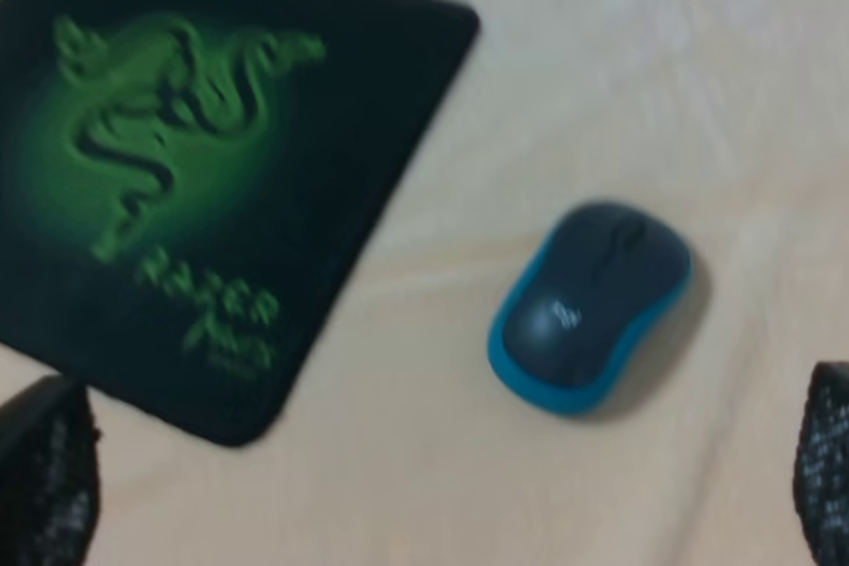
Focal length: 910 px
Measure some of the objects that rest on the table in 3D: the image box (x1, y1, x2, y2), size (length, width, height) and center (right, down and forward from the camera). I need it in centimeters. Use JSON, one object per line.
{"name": "blue computer mouse", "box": [489, 203, 693, 415], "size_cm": [8.9, 5.3, 3.9], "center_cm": [6.7, 1.0, 37.4]}

